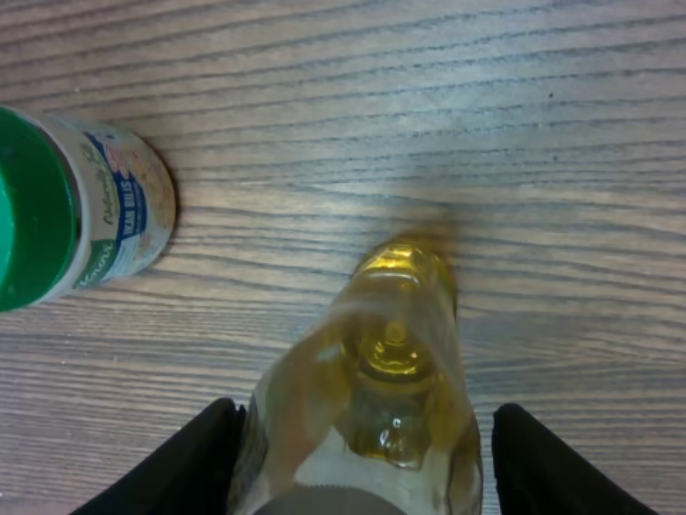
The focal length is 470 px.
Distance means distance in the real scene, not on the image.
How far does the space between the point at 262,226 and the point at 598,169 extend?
14.0cm

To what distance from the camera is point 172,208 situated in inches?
8.06

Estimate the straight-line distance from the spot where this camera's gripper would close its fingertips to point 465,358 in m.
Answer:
0.111

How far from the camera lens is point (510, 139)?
0.179 meters

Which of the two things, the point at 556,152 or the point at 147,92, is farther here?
the point at 147,92

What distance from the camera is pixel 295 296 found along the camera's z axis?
0.206 m

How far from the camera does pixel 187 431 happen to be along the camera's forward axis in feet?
0.263

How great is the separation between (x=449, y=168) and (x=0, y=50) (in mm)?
203

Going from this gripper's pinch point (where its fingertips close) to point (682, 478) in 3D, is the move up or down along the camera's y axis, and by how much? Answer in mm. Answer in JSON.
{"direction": "down", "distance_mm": 60}

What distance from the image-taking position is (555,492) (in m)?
0.061

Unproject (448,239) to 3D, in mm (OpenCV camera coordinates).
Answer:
(44, -7, 189)

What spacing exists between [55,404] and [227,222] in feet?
0.428

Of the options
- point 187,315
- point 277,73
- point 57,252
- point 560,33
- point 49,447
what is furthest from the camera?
point 49,447

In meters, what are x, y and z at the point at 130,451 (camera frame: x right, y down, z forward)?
(-0.103, 0.095, 0.235)

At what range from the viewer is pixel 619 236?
0.577ft

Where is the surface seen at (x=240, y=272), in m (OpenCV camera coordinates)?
(-0.045, 0.007, 0.209)

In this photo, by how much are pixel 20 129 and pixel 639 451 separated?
255 mm

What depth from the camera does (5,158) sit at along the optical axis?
0.432ft

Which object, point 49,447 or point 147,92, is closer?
point 147,92

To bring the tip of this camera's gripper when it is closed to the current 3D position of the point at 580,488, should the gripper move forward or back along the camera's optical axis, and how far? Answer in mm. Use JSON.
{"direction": "back", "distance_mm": 35}

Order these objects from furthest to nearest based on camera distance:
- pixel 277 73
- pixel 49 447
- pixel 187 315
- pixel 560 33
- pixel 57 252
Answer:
pixel 49 447
pixel 187 315
pixel 277 73
pixel 560 33
pixel 57 252

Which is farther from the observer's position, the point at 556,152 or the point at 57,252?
the point at 556,152

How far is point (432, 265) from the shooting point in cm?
18.6

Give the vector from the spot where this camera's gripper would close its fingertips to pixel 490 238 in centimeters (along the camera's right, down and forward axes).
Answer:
(5.3, -4.2, 9.1)

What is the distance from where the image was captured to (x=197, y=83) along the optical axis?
20.0cm

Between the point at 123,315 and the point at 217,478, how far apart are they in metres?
0.164

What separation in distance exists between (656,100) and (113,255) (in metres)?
0.210
